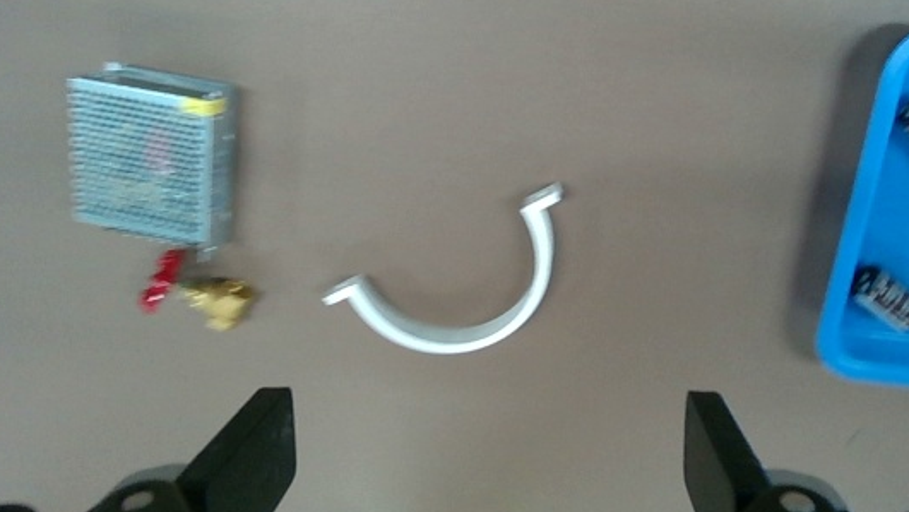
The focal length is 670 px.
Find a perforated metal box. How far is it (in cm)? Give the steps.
Position in the image: (151, 132)
Edge pixels: (144, 237), (153, 71)
Size in the image = sqrt((153 - 144)**2 + (237 - 71)**2) = 166 px
Real size ~ 12.3 cm
Depth = focal length * real size / size in the image = 670 * 12.3 / 166 = 49.6 cm
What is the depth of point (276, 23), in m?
0.476
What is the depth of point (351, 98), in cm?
48.9
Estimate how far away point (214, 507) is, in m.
0.115
